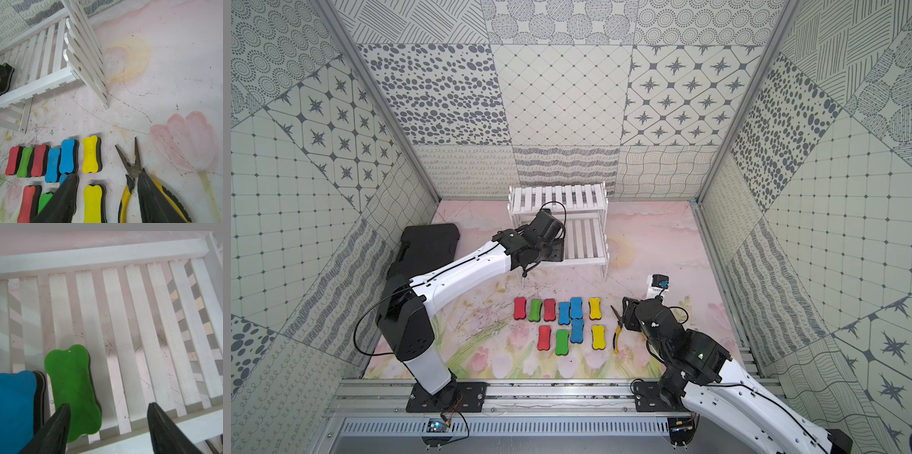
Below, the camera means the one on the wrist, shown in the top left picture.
- How far in front of the tool tip does the yellow eraser near (93, 202) sit along the approach axis, ignoring sideways offset (centimetres)?
- 7.1cm.
- do i go right to grab the yellow eraser near (93, 202)?
- No.
- Which vertical way does the arm shift, in its camera's picture, to aim straight at the yellow eraser near (93, 202)?
- Down.
